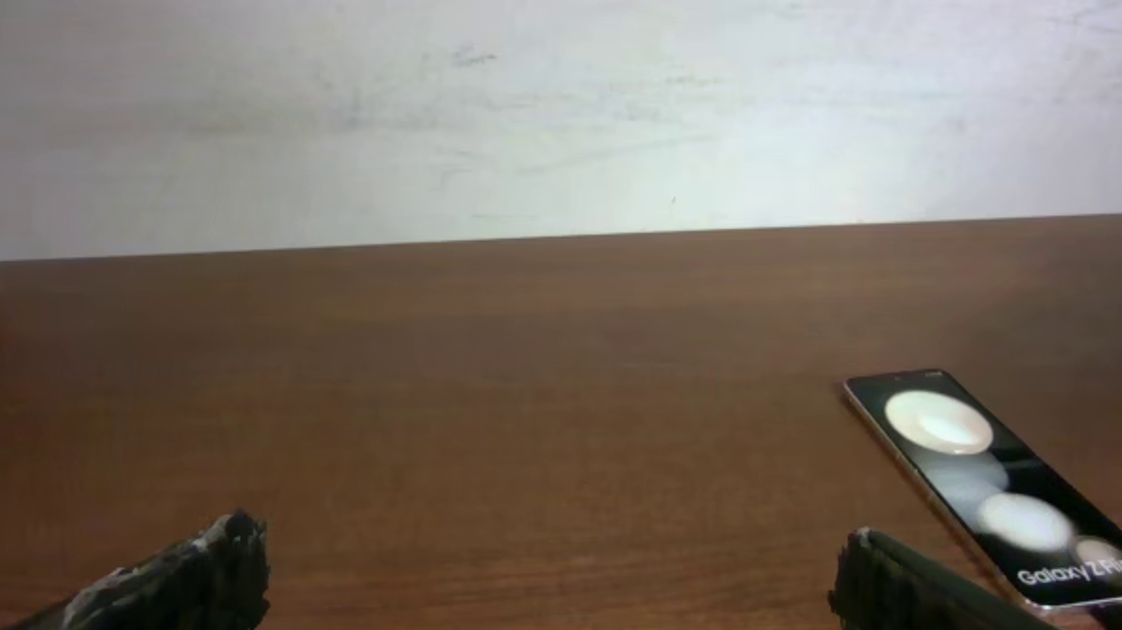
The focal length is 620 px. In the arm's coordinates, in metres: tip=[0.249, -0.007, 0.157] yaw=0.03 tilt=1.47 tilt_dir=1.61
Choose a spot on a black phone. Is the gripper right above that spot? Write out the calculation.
Black phone: at (1060, 549)
Spot straight below the gripper: below the picture
Error right in the picture: about 0.225 m
Error up in the picture: about 0.128 m
Picture right, in the arm's axes = (cos(yaw), sin(yaw)) = (cos(0.03), sin(0.03)) = (1.000, 0.030)
Picture up, in the arm's axes = (-sin(yaw), cos(yaw)) = (-0.030, 1.000)
Move = error right * picture right + error up * picture up = 0.225 * (1.000, 0.030) + 0.128 * (-0.030, 1.000) = (0.221, 0.135) m
Goal = tip + move = (0.249, -0.007) + (0.221, 0.135) = (0.470, 0.128) m
Distance to move = sqrt(0.221^2 + 0.135^2) = 0.259 m
Lined up (within 0.02 m)? 0.259 >= 0.02, so no
